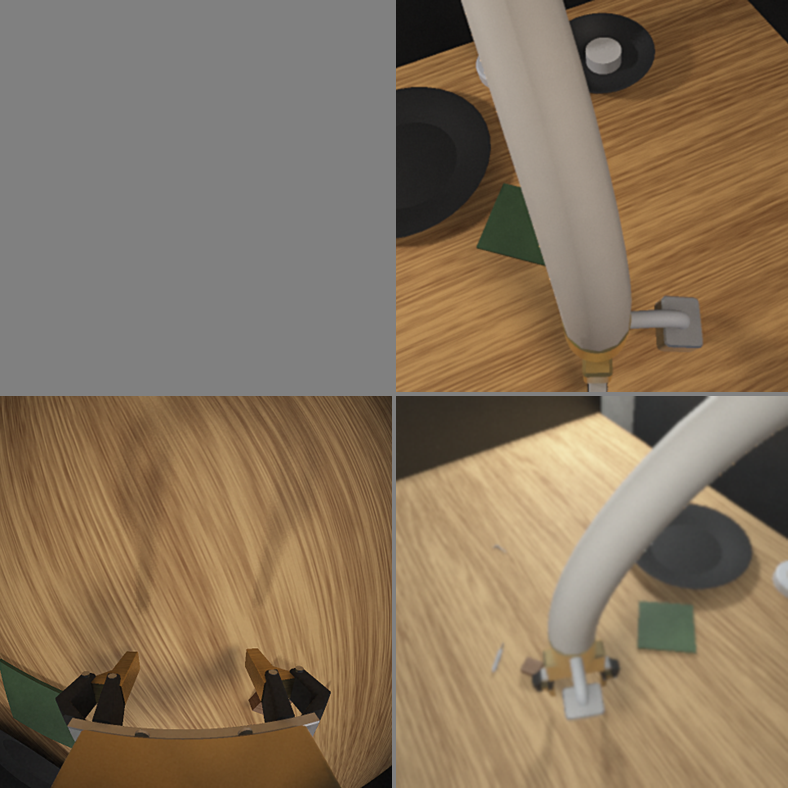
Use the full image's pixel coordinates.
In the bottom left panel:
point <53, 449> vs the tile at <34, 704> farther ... tile at <34, 704>
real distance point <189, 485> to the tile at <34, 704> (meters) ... 0.253
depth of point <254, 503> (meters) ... 0.126
